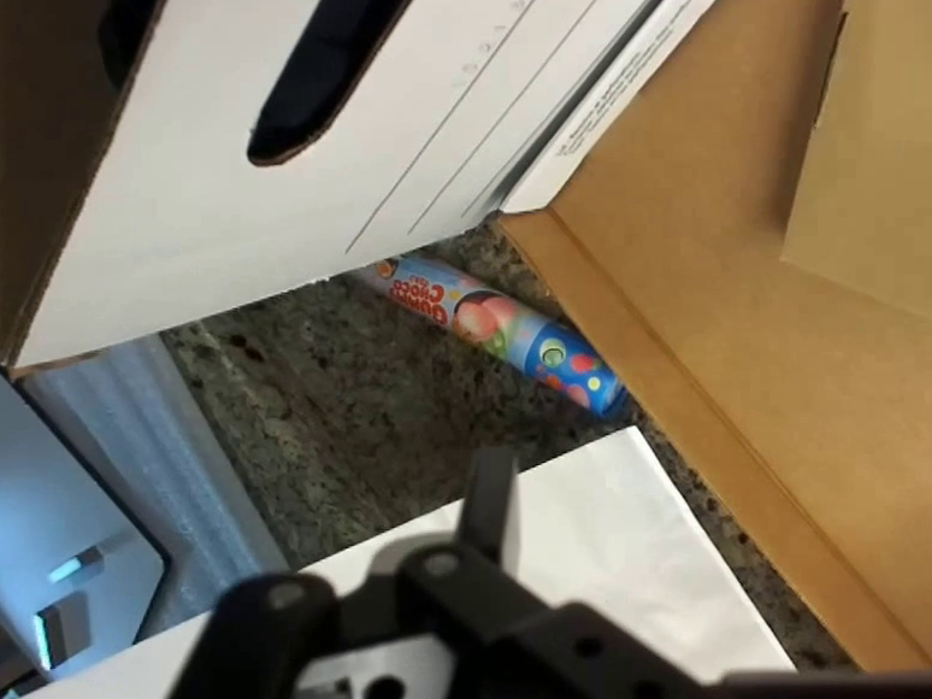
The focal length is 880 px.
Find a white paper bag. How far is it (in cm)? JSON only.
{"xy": [587, 545], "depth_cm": 42.6}
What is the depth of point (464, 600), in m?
0.108
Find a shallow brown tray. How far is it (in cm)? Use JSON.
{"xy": [839, 388], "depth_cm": 42.7}
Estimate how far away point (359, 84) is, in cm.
28.3
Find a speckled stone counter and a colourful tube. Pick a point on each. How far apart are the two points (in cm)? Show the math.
Speckled stone counter: at (320, 424), depth: about 50.1 cm
Colourful tube: at (502, 334), depth: about 48.6 cm
Offset in the image plane: about 11.6 cm
Depth offset = 50.1 - 48.6 = 1.5 cm
Total distance = sqrt(offset in the image plane^2 + depth offset^2) = sqrt(11.6^2 + 1.5^2) = 11.7 cm
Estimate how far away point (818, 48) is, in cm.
37.1
